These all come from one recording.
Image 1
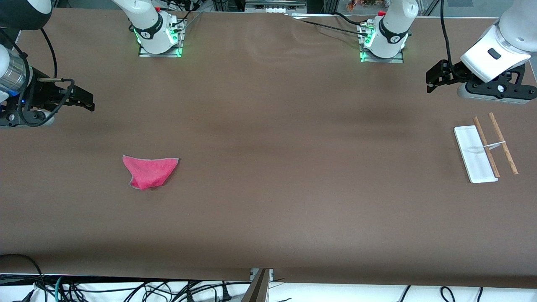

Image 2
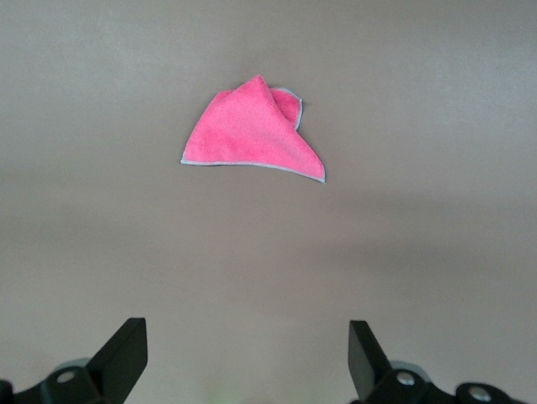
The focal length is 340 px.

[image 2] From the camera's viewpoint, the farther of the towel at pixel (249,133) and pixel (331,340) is pixel (331,340).
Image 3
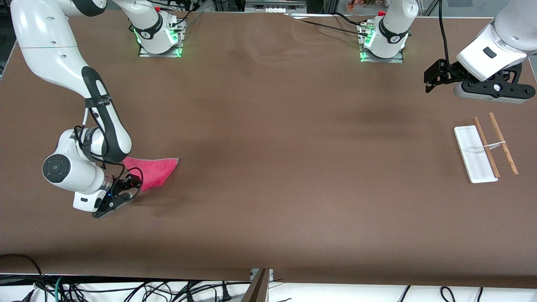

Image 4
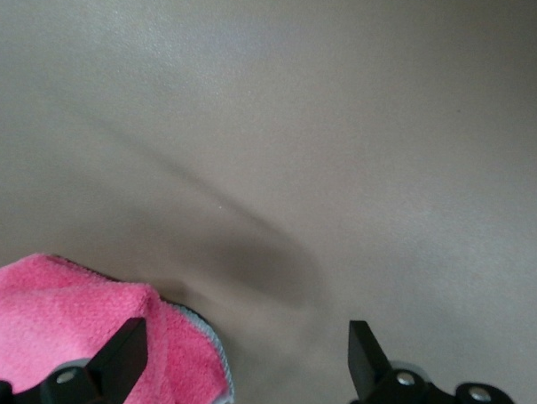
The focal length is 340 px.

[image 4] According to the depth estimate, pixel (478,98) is 17.0 cm from the camera.
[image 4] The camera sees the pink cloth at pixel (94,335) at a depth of 14.7 cm.
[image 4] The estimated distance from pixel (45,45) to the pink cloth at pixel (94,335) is 14.2 cm.
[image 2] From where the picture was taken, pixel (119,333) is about 13.3 cm away.
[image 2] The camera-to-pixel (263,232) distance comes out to 57.8 cm.
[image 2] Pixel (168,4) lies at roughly 48.9 cm from the camera.
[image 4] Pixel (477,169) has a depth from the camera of 17.5 cm.
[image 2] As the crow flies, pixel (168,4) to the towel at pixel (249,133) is 21.3 cm.
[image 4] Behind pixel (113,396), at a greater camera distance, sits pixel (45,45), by 5.2 cm.
